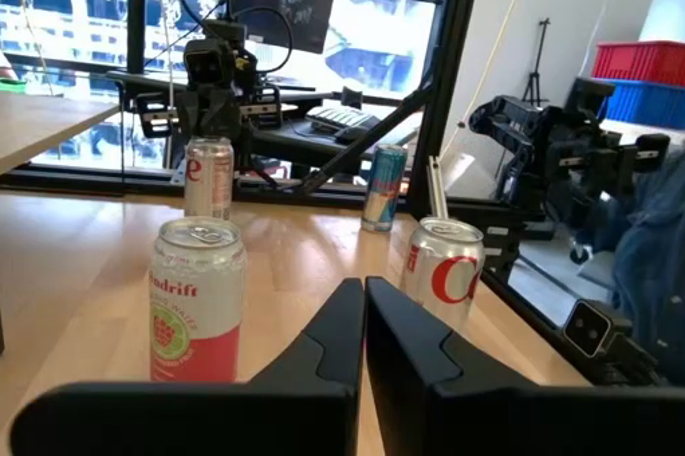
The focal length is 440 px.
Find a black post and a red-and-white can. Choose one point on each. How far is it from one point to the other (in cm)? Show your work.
Black post: at (451, 15), depth ≈ 68.5 cm
Red-and-white can: at (444, 262), depth ≈ 35.0 cm
Gap across the image ≈ 37.4 cm
Depth gap = 68.5 - 35.0 = 33.5 cm
Distance = sqrt(gap across the image^2 + depth gap^2) = sqrt(37.4^2 + 33.5^2) = 50.2 cm
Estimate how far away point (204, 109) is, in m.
0.548
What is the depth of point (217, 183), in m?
0.591
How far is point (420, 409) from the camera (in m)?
0.062
